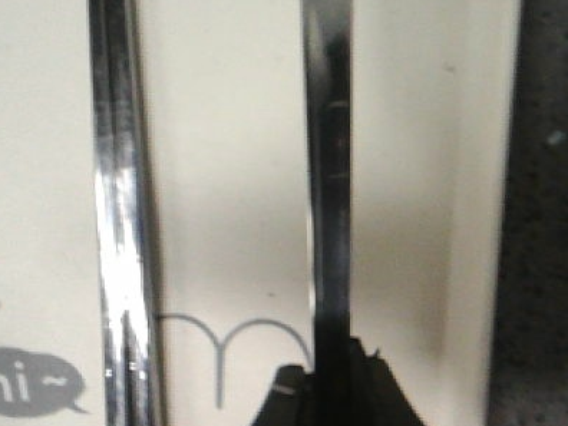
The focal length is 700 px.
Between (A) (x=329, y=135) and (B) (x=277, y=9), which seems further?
(B) (x=277, y=9)

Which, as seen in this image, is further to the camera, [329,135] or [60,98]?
[60,98]

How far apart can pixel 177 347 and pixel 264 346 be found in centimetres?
2.2

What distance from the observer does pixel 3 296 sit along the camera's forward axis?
0.588 ft

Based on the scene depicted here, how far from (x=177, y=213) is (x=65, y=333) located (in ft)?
0.139

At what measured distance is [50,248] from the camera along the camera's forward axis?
0.175 meters

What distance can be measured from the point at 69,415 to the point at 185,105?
0.084 metres

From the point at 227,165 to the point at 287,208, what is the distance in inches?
0.68

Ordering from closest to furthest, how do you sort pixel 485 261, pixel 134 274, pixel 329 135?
pixel 329 135 < pixel 485 261 < pixel 134 274

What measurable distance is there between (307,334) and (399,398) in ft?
0.239

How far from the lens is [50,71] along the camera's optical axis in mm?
168

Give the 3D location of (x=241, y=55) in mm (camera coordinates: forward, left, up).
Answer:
(161, 9, 36)

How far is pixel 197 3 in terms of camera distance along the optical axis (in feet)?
0.527

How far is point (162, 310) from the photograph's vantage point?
0.571 ft

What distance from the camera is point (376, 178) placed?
0.161 metres

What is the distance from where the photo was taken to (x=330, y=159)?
10.7cm

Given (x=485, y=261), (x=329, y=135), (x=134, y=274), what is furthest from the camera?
(x=134, y=274)

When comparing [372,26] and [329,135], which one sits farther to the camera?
[372,26]

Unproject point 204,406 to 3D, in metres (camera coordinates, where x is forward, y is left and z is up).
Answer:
(0.176, 0.020, -0.048)

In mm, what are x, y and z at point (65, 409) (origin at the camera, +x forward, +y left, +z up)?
(182, 55, -50)

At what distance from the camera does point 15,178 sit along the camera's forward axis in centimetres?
17.4

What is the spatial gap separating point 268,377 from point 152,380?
2.9 cm

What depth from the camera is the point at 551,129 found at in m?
0.155
